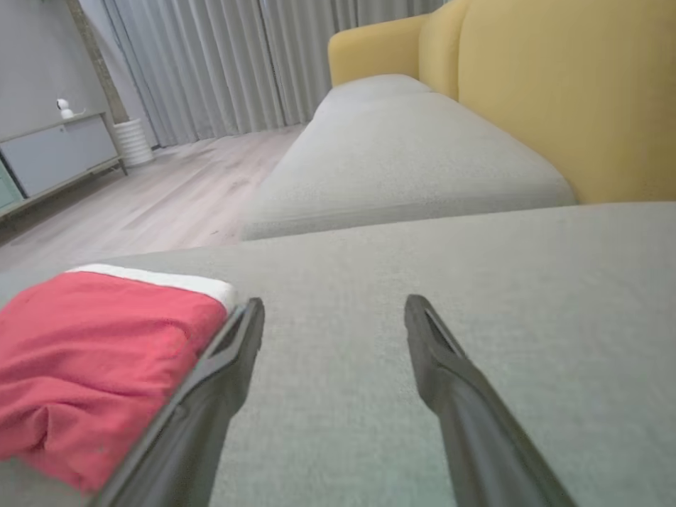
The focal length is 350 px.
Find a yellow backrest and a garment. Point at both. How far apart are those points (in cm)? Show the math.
Yellow backrest: at (630, 82), depth ≈ 42.1 cm
Garment: at (90, 346), depth ≈ 20.8 cm
Gap across the image ≈ 59.5 cm
Depth gap = 42.1 - 20.8 = 21.3 cm
Distance = √(gap across the image² + depth gap²) = √(59.5² + 21.3²) = 63.2 cm
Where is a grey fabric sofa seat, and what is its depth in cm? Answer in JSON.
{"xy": [396, 157], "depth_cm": 62.5}
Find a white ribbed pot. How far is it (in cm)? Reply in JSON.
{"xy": [134, 147], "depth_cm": 295.7}
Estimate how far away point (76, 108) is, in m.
2.624
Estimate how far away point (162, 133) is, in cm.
359.4
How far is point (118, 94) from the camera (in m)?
2.929
